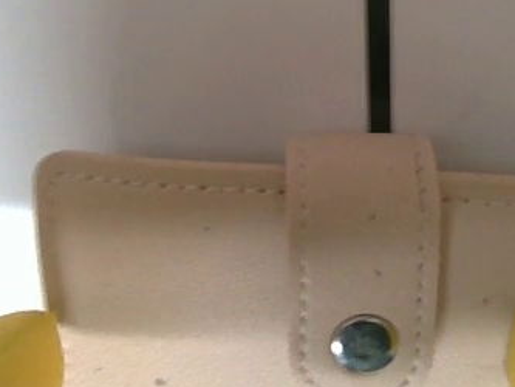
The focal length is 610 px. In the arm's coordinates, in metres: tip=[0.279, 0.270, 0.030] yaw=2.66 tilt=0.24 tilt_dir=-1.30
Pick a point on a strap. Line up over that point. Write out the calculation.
Strap: pixel (364, 203)
Spot straight below the gripper: (286, 337)
Offset right in the picture ≈ 0.012 m
Offset up in the picture ≈ 0.022 m
Picture right, in the arm's axes = (cos(yaw), sin(yaw)) = (cos(2.66), sin(2.66)) = (-0.886, 0.463)
Picture up, in the arm's axes = (-sin(yaw), cos(yaw)) = (-0.463, -0.886)
Move = offset right × picture right + offset up × picture up = 0.012 × (-0.886, 0.463) + 0.022 × (-0.463, -0.886) = (-0.021, -0.014) m
New position = tip + move = (0.279, 0.270) + (-0.021, -0.014) = (0.258, 0.256) m
Distance to move = √((-0.021)² + (-0.014)²) = 0.025 m
Already lined up (within 0.02 m)? 0.025 ≥ 0.02, so no
